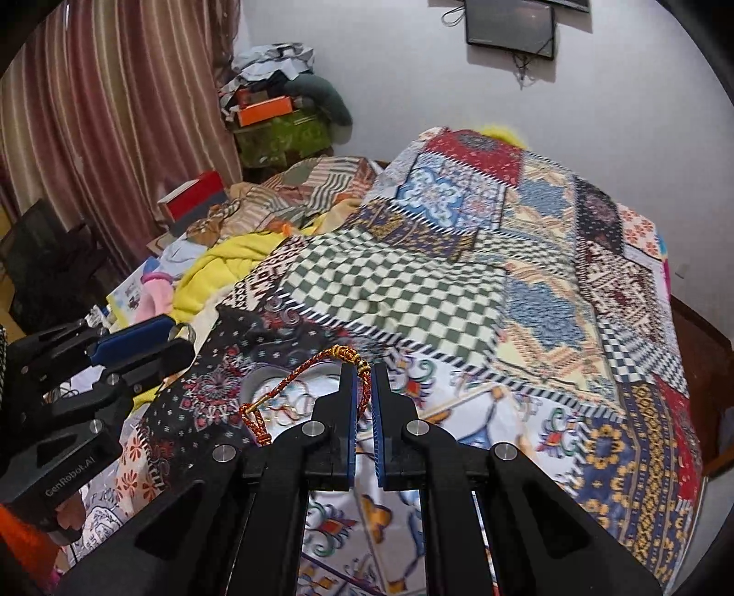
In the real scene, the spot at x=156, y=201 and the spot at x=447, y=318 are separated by 69.0 inches, point to point.
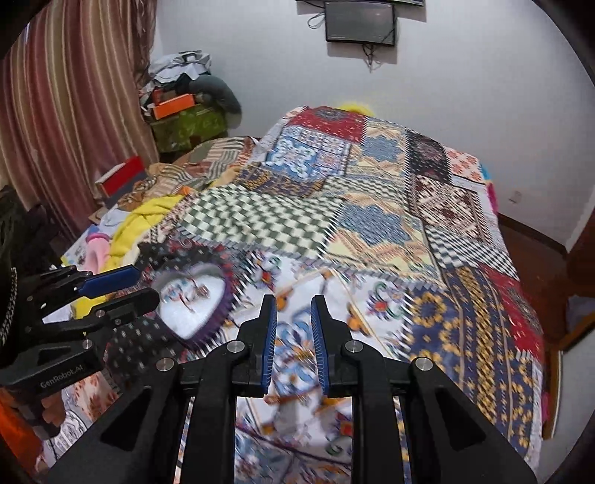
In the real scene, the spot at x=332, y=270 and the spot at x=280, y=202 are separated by 6.4 inches, point to point.
